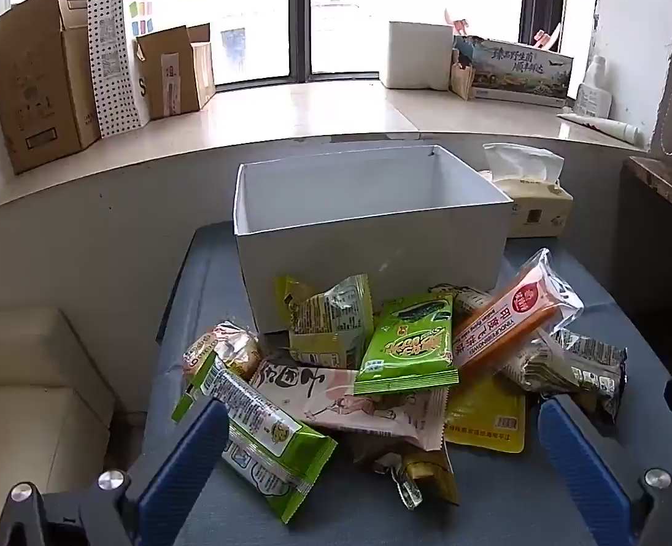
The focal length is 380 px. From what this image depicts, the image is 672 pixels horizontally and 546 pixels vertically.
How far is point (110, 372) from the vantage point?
809mm

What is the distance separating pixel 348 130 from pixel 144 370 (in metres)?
0.708

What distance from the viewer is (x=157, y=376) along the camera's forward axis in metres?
0.368

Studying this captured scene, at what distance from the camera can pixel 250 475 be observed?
263 mm

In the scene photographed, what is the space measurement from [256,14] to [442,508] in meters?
1.159

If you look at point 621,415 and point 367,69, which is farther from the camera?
point 367,69

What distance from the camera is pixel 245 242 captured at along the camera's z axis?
1.091 ft

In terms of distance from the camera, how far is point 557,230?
0.530 meters

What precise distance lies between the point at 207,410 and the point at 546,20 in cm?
131.0

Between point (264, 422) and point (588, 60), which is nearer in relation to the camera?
point (264, 422)

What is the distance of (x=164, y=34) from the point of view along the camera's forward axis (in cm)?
64.5

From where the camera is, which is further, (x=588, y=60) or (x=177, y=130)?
(x=588, y=60)

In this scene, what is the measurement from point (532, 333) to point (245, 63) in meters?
1.053

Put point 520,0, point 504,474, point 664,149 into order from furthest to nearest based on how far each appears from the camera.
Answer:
point 520,0
point 664,149
point 504,474

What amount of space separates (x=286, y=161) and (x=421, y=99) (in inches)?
17.27

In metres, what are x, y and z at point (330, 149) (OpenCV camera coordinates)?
(-0.012, -0.191, 0.563)

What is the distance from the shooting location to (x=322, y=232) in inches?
13.49

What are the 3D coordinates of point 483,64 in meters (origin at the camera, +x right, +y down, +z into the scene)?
(0.335, -0.509, 0.755)

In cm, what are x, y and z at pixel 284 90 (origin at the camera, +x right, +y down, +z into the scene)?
(-14.4, -46.9, 88.8)

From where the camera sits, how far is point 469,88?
76.3 centimetres

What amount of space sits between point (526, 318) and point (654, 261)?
3.013 feet

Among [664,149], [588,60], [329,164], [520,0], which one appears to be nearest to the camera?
[329,164]

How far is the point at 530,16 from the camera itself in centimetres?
86.6
